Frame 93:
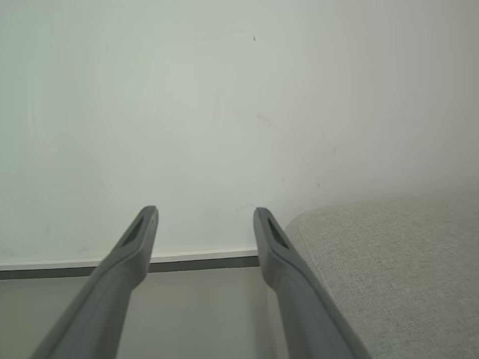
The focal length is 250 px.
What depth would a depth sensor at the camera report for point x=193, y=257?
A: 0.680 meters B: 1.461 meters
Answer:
A
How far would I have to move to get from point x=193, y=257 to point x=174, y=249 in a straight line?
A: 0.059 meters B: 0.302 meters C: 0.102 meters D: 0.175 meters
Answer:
A
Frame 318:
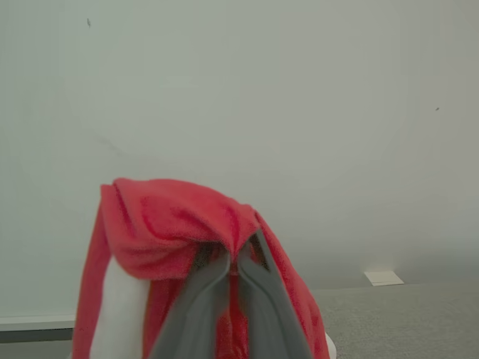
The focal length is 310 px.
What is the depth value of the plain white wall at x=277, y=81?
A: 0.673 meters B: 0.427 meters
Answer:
B
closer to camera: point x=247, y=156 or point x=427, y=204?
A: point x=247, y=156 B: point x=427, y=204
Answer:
A
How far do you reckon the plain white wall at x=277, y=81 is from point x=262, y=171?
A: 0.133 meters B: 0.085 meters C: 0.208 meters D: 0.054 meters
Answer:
A
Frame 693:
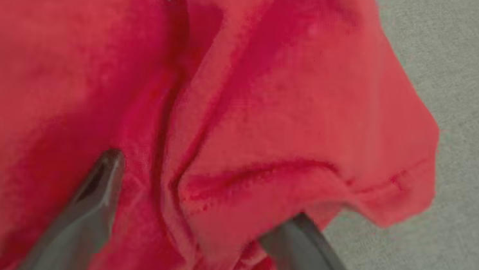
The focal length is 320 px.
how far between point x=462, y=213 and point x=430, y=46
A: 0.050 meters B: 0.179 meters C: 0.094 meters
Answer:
C
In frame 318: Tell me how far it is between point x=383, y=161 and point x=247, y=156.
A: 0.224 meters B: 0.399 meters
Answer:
A
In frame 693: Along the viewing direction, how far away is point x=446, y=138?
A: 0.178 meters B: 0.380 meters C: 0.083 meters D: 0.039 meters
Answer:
A
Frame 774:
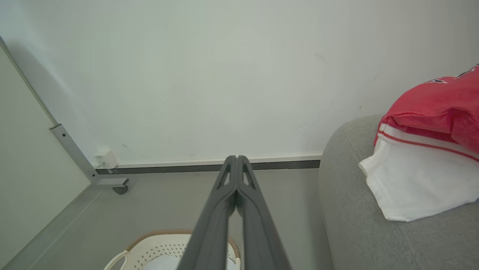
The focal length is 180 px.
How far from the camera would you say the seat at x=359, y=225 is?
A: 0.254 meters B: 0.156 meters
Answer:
A
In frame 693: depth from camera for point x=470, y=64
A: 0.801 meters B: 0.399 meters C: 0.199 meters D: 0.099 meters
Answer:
C
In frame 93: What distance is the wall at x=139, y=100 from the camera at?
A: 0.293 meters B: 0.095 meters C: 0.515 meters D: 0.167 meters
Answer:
C
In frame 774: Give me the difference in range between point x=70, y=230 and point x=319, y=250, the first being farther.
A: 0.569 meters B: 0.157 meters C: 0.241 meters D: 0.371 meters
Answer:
C
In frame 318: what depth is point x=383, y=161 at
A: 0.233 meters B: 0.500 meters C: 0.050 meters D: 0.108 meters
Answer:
B
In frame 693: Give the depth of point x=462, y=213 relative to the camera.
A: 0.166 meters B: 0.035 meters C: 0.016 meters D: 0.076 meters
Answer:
A
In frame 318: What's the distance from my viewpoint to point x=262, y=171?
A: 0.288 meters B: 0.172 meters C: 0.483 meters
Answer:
C
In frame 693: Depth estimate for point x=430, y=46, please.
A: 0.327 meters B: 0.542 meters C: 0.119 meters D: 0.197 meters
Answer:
D
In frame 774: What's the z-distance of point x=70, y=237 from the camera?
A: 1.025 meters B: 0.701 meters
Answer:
B
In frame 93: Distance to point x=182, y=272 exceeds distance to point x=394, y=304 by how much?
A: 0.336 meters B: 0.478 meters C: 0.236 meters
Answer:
B
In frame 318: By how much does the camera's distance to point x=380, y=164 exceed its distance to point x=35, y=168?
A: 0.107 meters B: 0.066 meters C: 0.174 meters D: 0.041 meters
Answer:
B
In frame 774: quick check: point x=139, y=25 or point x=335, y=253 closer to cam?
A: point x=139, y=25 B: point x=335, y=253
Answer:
B
